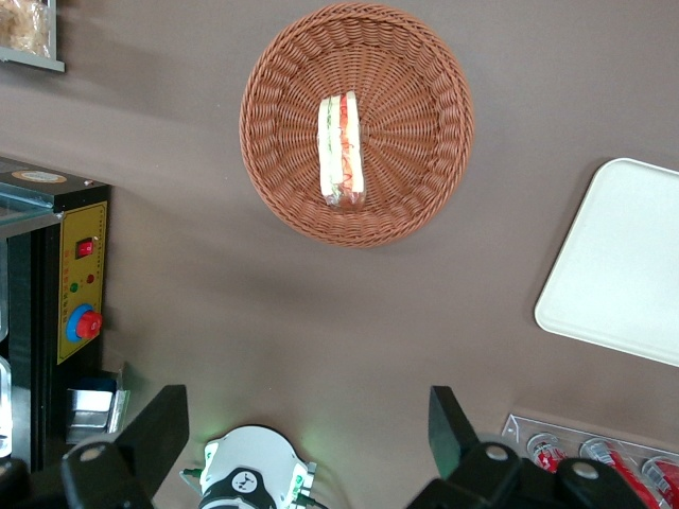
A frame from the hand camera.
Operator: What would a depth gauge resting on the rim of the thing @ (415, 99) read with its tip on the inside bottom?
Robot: 0.043 m
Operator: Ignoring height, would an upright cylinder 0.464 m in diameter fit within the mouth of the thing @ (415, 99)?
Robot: no
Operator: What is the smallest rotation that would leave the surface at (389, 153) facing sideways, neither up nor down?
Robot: 89°
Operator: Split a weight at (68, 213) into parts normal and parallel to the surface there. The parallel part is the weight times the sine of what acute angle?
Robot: 87°
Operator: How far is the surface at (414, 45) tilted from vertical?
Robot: 28°
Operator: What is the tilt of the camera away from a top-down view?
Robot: 17°
